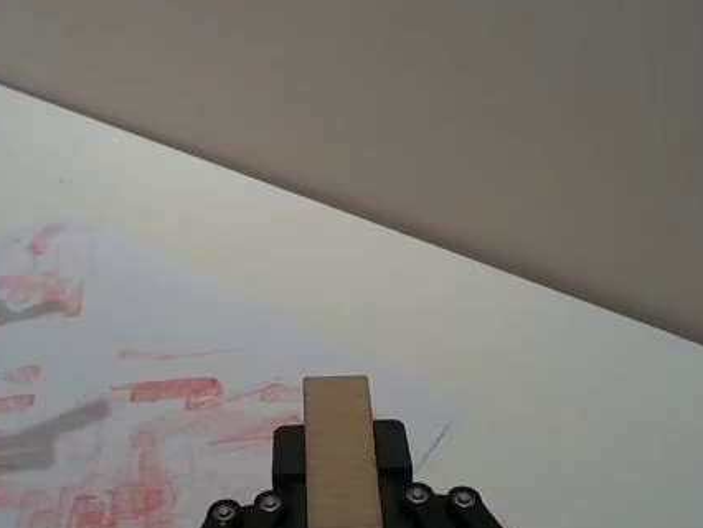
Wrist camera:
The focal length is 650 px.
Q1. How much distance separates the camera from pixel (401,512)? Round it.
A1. I'd estimate 14 cm.

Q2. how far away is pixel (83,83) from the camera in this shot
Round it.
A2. 55 cm, roughly.

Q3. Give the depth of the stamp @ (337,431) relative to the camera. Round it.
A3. Roughly 16 cm.

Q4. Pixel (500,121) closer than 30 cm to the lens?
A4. No

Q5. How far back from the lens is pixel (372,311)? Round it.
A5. Estimated at 36 cm.

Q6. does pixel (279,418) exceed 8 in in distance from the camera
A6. Yes

